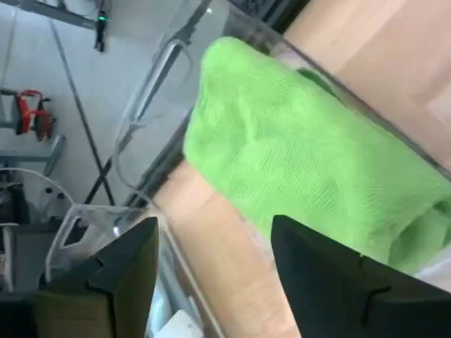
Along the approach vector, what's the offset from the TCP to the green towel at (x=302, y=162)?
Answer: Around 64 mm to go.
